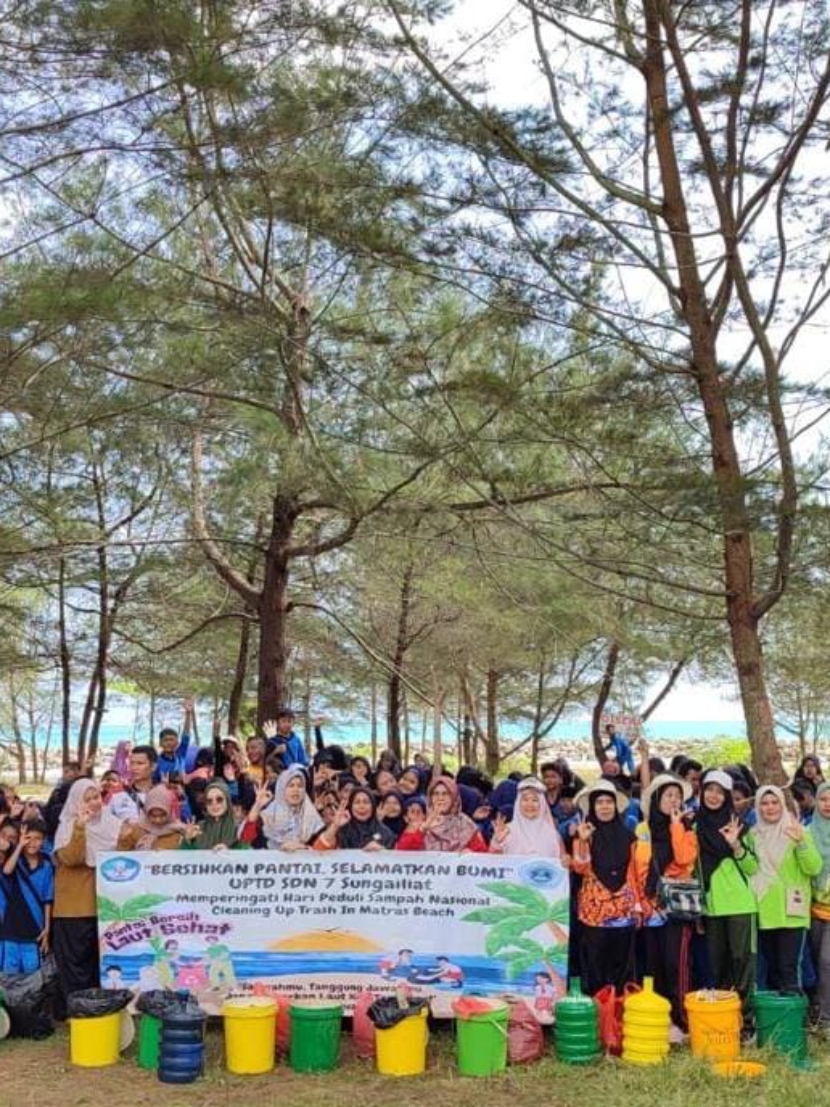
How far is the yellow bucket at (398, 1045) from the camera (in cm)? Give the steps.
Opposite edges: (410, 1015), (410, 1077)
Actual span ~ 29.5 cm
Span in pixels = 1077 - 1015 = 62 px
Focal length ~ 1230 px
Depth = focal length * actual span / span in pixels = 1230 * 29.5 / 62 = 585.2 cm
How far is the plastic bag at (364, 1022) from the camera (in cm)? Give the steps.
Opposite edges: (364, 992), (364, 1059)
Actual span ~ 33.2 cm
Span in pixels = 1059 - 992 = 67 px
Depth = focal length * actual span / span in pixels = 1230 * 33.2 / 67 = 609.5 cm
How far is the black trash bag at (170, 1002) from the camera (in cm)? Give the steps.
Opposite edges: (134, 1008), (197, 998)
Actual span ~ 30.8 cm
Span in pixels = sqrt((197 - 134)**2 + (1008 - 998)**2) = 64 px
Depth = focal length * actual span / span in pixels = 1230 * 30.8 / 64 = 591.9 cm
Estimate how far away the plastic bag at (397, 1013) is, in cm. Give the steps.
Opposite edges: (370, 1021), (425, 998)
Actual span ~ 28.3 cm
Span in pixels = sqrt((425 - 370)**2 + (1021 - 998)**2) = 60 px
Depth = focal length * actual span / span in pixels = 1230 * 28.3 / 60 = 580.1 cm
